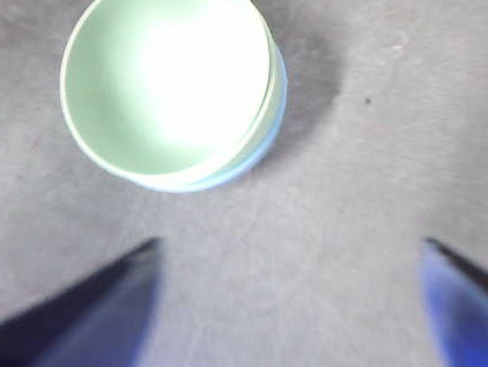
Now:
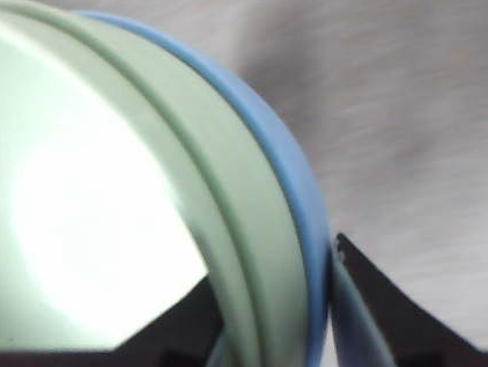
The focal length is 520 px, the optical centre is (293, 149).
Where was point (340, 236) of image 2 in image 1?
on the gripper
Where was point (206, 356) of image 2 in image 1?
on the gripper
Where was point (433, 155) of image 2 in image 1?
[438, 68]
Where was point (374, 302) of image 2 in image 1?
on the gripper
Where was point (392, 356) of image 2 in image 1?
on the gripper
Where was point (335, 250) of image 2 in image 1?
on the gripper
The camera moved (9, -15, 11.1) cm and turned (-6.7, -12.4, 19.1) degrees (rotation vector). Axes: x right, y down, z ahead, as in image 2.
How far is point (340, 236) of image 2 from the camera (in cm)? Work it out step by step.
In image 1: it moves with the camera, so can't triangulate
Depth by eye: about 13.3 cm
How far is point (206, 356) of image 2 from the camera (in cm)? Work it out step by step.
In image 1: it moves with the camera, so can't triangulate
Depth by eye: about 8.3 cm
